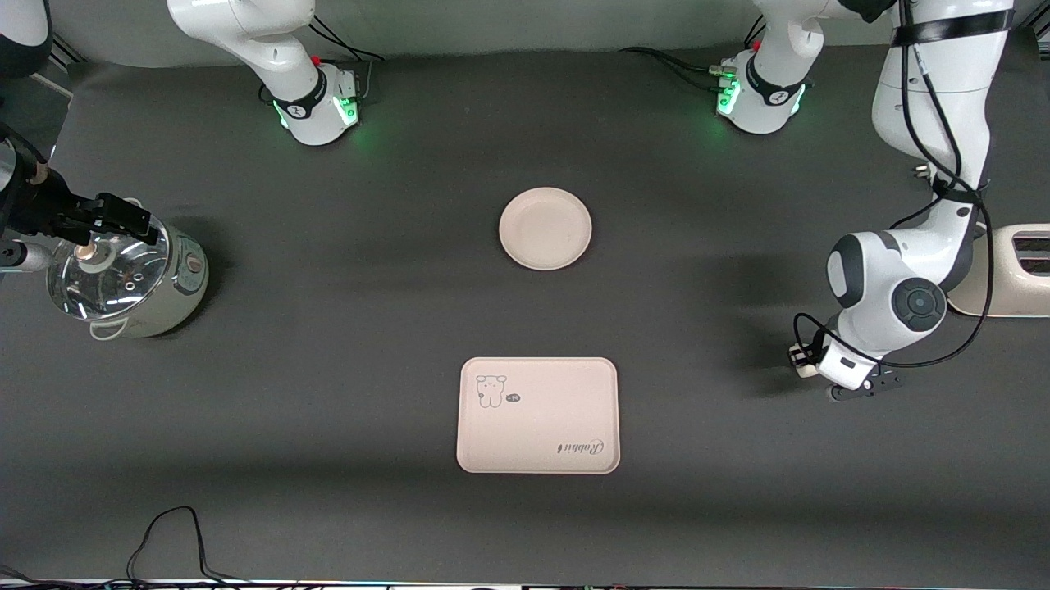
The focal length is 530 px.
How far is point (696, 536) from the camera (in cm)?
94.0
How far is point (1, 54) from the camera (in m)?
0.430
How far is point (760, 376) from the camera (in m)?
1.027
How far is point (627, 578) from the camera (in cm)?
92.1
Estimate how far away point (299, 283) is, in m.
1.146
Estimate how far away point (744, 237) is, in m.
1.135
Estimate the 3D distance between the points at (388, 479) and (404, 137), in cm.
76.7
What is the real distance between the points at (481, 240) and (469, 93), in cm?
39.1
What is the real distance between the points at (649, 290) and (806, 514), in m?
0.490
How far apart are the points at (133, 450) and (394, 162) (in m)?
0.790
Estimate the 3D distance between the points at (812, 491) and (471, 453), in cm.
62.0
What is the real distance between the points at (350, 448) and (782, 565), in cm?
79.9
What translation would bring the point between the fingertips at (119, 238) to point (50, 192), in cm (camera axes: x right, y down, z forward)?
2.8, -3.5, -13.1
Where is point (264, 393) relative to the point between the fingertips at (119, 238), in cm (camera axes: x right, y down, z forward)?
0.1, 26.8, 38.0
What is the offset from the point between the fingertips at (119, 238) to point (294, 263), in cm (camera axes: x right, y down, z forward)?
1.7, 0.3, 47.9
